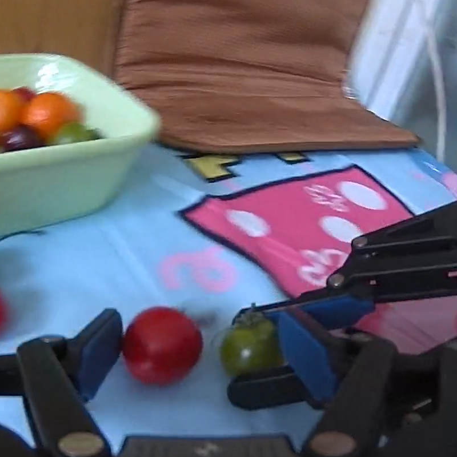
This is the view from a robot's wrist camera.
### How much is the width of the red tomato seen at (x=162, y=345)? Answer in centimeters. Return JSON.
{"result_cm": 3}

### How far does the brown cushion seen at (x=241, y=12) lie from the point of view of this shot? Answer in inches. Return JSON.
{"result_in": 17}

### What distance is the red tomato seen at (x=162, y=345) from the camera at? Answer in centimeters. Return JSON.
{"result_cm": 14}

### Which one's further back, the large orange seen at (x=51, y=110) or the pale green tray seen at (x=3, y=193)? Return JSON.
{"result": "large orange"}

